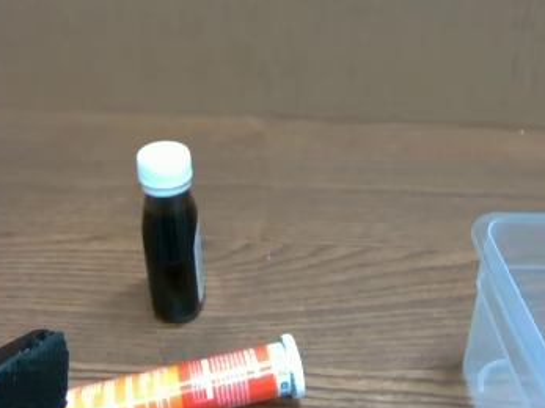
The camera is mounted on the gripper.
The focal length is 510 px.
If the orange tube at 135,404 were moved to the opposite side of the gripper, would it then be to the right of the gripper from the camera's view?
yes
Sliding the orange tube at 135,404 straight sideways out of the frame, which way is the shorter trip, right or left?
left
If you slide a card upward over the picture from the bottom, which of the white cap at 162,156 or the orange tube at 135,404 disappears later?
the white cap
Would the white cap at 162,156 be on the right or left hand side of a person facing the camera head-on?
right
